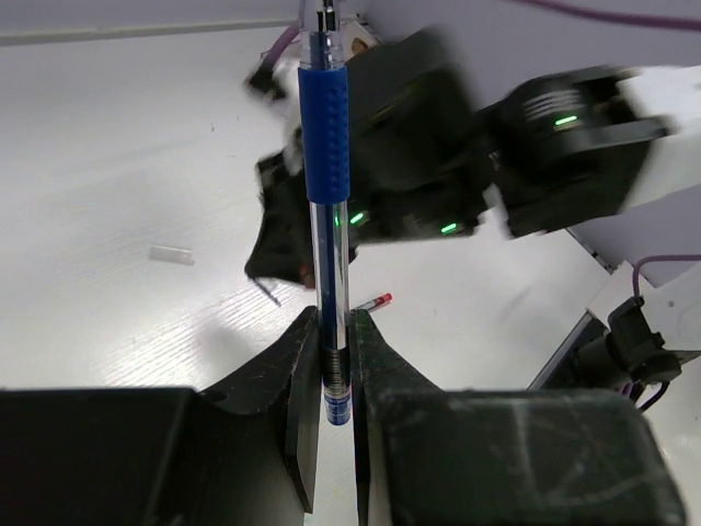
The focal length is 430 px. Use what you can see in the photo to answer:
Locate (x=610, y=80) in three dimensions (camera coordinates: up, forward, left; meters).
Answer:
(0.098, 0.219, -0.133)

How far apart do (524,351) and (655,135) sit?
39.6 centimetres

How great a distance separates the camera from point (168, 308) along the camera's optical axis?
1.328 ft

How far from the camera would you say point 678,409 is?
0.604m

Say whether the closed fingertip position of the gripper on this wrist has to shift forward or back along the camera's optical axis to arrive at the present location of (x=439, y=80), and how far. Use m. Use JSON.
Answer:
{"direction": "forward", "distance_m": 0.039}

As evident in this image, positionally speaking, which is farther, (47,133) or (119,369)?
(47,133)

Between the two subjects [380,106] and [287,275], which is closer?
[380,106]

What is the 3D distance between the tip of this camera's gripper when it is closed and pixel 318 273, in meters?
0.038

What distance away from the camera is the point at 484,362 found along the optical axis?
0.518m

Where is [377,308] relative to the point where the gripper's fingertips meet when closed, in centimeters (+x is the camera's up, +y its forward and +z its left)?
(-2.9, 34.9, -3.3)

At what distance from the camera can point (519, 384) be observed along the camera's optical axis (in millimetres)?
519

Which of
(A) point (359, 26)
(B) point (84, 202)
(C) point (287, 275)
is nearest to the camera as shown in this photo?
(C) point (287, 275)

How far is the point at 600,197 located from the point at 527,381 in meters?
0.366

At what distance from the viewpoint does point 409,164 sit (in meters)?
0.216

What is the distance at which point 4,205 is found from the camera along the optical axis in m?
0.398

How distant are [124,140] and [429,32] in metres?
0.419

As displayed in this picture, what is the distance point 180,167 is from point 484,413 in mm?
530

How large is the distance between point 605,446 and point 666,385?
0.582 metres

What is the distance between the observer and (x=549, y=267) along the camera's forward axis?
669 millimetres

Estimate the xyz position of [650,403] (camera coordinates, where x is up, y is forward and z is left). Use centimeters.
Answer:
(-17.6, 55.4, -38.8)

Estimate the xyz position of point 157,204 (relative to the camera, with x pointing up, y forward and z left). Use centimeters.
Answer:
(7.0, 46.2, 21.3)

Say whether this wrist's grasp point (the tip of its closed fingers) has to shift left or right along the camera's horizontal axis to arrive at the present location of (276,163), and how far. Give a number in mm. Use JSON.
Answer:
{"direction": "left", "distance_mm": 46}

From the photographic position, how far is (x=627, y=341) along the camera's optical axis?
1.594ft

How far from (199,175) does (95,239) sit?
0.457 ft

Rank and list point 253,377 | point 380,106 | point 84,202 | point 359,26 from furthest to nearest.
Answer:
1. point 359,26
2. point 84,202
3. point 380,106
4. point 253,377

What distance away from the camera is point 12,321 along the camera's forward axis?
349 mm
